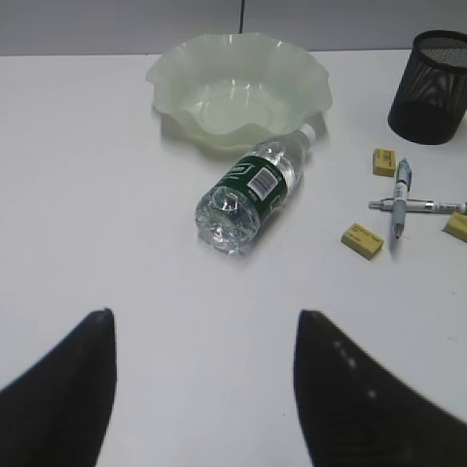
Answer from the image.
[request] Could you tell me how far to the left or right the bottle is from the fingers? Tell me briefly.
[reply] Maybe 2.8 cm to the right.
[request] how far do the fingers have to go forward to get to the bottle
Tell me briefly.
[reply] Looks like 29.3 cm.
